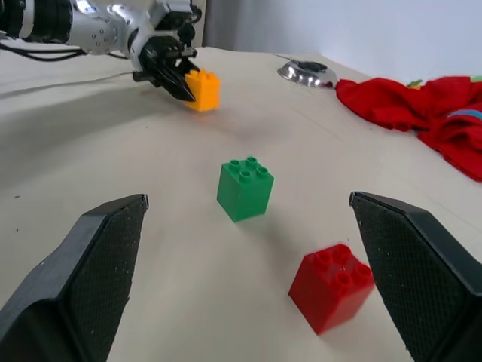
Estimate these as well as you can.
how wide the red cube is?
A) 2.6 cm
B) 4.8 cm
C) 8.7 cm
D) 1.4 cm
B
What's the z-distance of the red cube from the camera?
A) 8.2 cm
B) 15.8 cm
B
